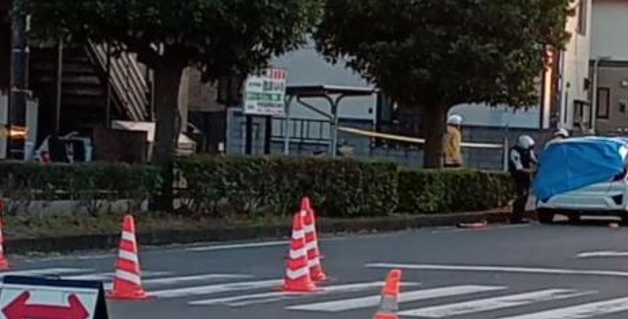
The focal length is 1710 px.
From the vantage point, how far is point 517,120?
51.3 metres

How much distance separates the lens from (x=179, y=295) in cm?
1709

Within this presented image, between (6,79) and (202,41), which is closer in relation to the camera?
(202,41)

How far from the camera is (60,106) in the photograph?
34610 mm

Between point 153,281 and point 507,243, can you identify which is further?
point 507,243

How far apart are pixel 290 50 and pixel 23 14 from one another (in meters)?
4.13

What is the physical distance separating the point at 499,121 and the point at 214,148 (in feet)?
37.6

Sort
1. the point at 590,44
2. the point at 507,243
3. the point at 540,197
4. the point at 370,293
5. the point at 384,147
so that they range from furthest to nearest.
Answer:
the point at 590,44, the point at 384,147, the point at 540,197, the point at 507,243, the point at 370,293

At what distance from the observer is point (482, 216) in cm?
3294

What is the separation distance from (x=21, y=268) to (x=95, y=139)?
11004 mm

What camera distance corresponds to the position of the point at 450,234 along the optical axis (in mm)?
28807

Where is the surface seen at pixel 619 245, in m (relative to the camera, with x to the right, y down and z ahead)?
(4.78, 1.34, 26.63)

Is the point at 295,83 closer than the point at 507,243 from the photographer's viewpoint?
No

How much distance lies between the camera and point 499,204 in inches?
1343

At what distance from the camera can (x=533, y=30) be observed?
33.2 metres

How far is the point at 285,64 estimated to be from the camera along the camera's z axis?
5150 centimetres

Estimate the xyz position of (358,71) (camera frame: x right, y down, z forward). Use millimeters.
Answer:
(890, -1753, 33972)

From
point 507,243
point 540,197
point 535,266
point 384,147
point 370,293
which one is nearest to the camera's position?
point 370,293

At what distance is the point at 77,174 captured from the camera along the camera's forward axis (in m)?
24.0

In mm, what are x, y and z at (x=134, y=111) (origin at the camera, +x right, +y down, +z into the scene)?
(-3716, -989, 35766)

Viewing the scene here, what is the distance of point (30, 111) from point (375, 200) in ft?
26.0

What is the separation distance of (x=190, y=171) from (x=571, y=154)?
31.1 feet

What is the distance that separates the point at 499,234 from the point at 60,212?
27.7 feet
